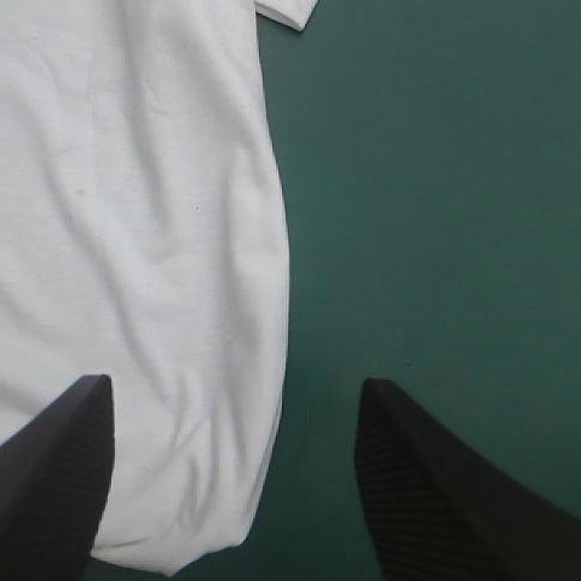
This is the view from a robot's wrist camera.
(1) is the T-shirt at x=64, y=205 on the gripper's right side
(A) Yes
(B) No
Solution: B
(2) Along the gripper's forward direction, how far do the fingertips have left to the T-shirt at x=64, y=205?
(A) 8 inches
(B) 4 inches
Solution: A
